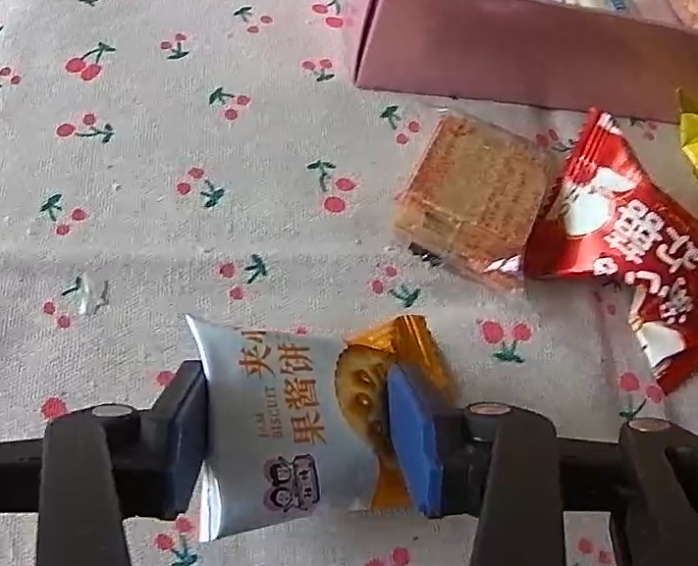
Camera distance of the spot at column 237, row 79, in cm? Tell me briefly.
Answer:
It's 22.5 centimeters away.
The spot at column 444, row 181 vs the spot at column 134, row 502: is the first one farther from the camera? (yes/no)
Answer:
yes
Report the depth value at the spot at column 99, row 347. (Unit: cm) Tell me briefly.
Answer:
Maybe 17.5 centimeters.
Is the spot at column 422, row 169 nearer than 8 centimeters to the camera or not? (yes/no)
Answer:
no
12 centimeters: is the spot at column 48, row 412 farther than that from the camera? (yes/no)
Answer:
yes
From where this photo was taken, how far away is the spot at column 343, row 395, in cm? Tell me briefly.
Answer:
The spot at column 343, row 395 sits about 14.5 centimeters away.
